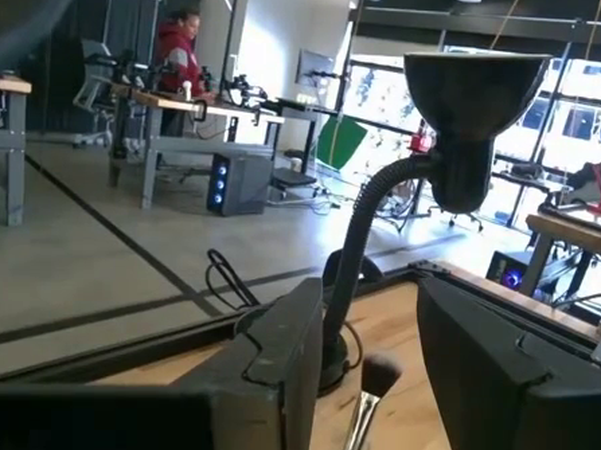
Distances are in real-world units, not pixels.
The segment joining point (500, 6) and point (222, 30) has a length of 8.5 feet.
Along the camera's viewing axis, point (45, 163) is 13.1 feet out.
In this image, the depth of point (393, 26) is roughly 15.0 feet.
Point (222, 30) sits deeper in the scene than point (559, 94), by 2.0 feet.
